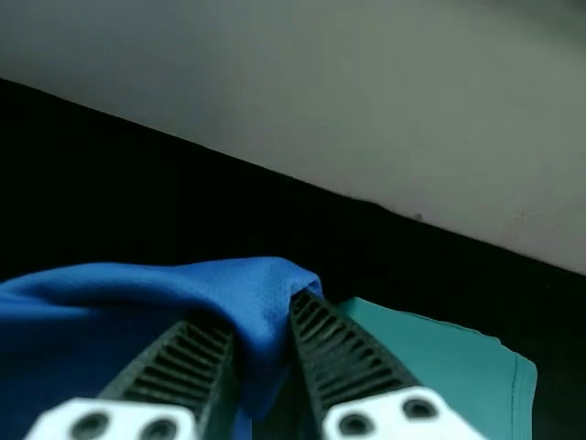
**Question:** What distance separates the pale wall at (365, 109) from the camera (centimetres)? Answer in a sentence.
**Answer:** Along the camera's viewing axis, the pale wall at (365, 109) is 34.2 centimetres out.

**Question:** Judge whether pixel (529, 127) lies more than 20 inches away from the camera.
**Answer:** no

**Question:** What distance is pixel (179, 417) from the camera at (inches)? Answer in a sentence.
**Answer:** From the lens, pixel (179, 417) is about 2.9 inches away.

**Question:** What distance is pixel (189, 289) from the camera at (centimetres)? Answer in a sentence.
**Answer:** Pixel (189, 289) sits 11.1 centimetres from the camera.

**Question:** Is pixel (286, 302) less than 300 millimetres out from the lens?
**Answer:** yes

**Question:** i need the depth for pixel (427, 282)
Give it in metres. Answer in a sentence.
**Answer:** From where the picture was taken, pixel (427, 282) is about 0.388 metres away.

